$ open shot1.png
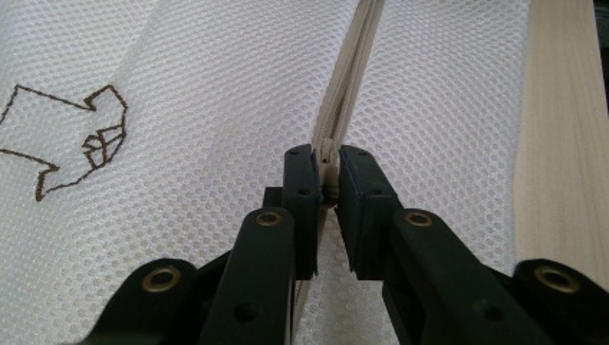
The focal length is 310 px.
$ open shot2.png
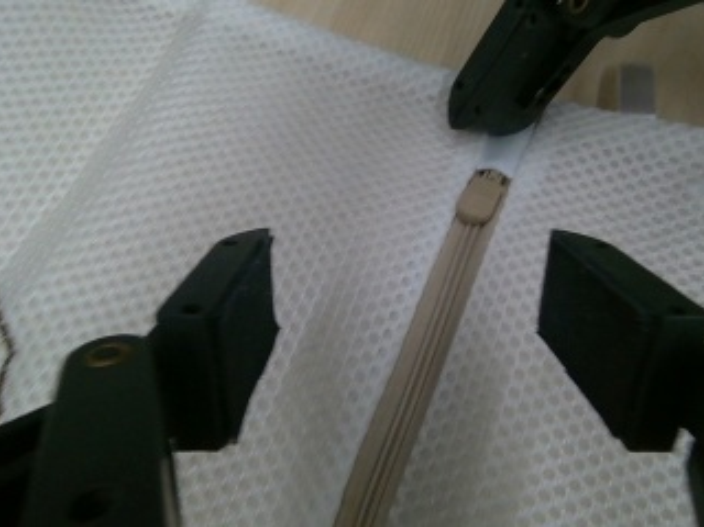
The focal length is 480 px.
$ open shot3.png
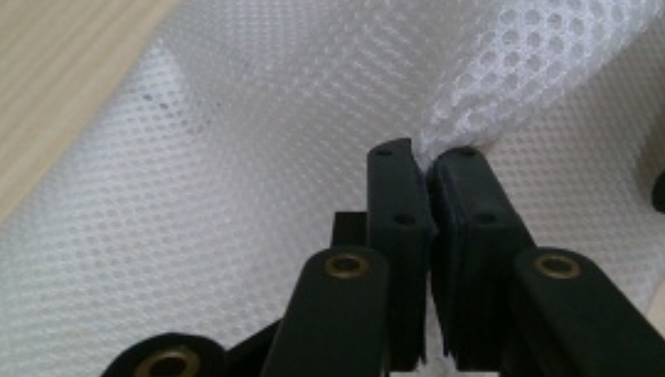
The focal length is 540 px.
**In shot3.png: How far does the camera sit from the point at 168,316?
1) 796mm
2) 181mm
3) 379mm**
2

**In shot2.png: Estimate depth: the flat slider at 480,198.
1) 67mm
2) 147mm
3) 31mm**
2

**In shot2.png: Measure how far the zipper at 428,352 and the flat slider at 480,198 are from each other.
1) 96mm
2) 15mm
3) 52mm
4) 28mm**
3

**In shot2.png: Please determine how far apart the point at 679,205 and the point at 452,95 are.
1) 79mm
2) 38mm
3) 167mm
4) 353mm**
1

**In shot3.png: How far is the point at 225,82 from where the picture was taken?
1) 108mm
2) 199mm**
2

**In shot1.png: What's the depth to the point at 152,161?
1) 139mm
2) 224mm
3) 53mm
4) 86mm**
1

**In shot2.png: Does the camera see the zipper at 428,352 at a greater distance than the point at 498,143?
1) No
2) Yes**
1

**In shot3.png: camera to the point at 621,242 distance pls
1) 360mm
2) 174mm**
2

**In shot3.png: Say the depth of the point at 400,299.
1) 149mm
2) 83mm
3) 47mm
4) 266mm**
2

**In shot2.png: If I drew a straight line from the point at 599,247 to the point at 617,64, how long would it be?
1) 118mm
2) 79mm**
1

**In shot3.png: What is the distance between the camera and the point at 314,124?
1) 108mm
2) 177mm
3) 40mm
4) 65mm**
2

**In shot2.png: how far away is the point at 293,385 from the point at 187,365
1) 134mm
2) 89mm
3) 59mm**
3

